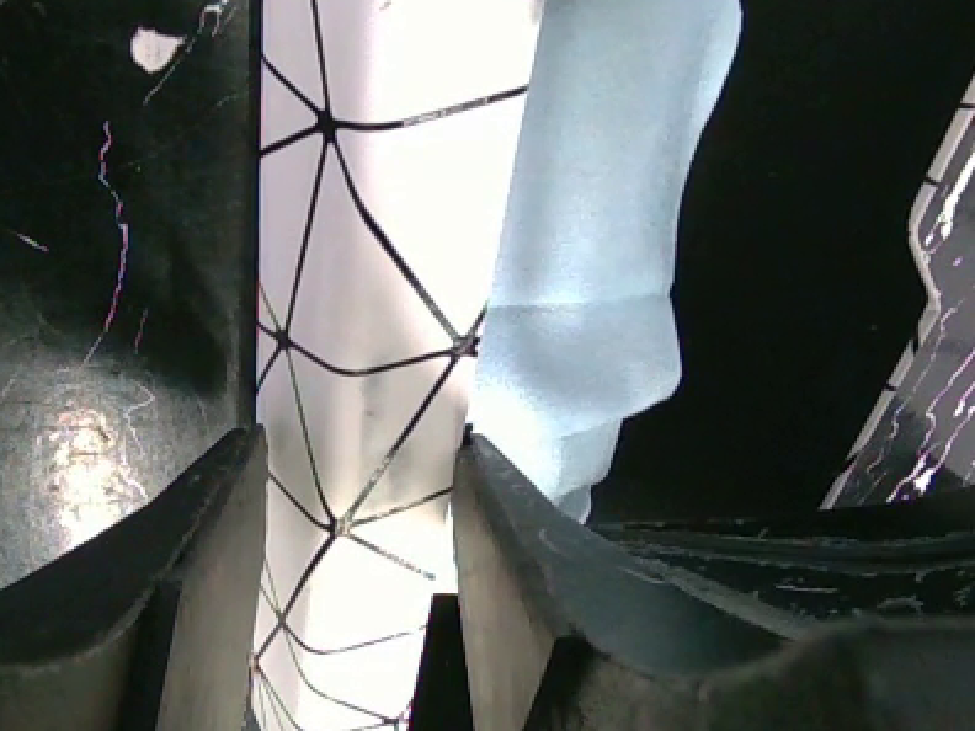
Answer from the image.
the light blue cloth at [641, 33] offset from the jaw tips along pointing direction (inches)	1.6
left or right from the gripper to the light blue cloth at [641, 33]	right
